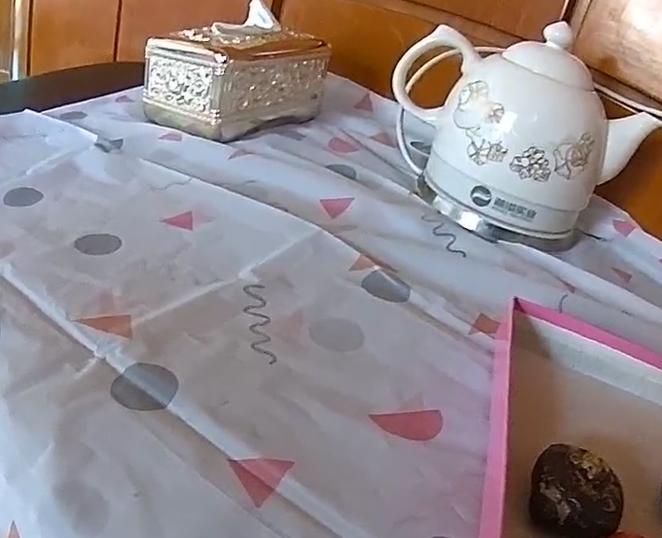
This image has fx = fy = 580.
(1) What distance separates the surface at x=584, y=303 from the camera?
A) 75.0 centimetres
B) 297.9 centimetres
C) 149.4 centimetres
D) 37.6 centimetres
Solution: D
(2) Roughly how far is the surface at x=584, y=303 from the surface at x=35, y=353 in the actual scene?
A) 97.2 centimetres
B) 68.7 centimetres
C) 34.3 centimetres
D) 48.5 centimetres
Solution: C
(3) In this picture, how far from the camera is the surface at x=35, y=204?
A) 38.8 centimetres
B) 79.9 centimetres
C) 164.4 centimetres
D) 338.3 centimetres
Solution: A
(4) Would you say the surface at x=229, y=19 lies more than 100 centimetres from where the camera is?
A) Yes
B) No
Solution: B
